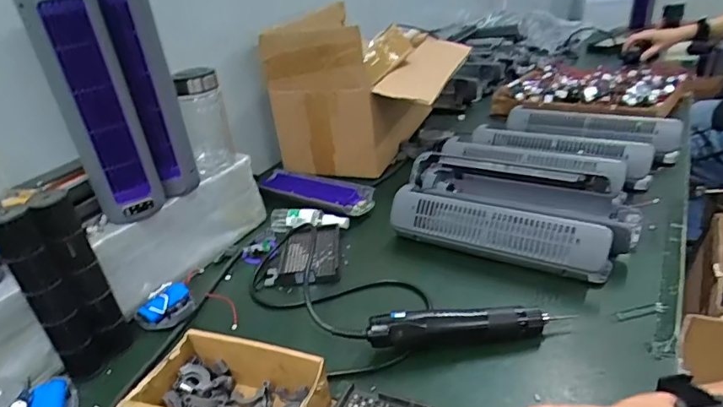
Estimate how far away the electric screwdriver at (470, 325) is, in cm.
55.9
